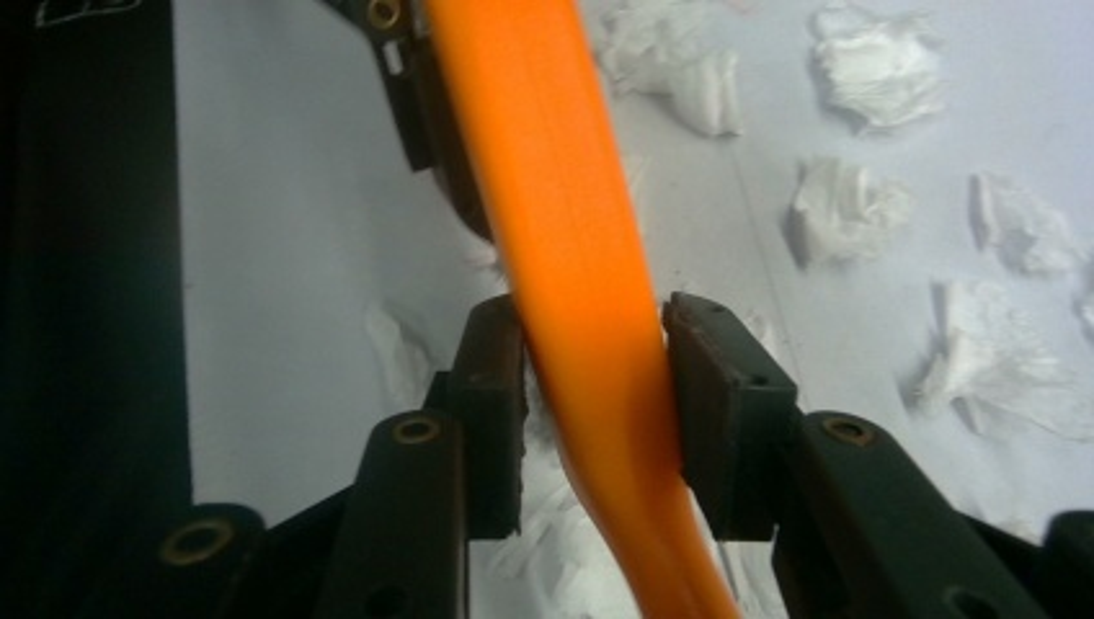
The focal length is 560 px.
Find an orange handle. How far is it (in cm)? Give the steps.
Pixel: (517, 70)
Endpoints: (525, 324), (652, 288)
Size in pixels = √((652 - 525)² + (324 - 288)²) = 132 px
Physical size ≈ 2.1 cm
Depth = focal length · physical size / size in pixels = 560 · 2.1 / 132 = 8.9 cm
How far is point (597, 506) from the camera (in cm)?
9.5
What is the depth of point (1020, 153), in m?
0.231
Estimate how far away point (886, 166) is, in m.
0.222
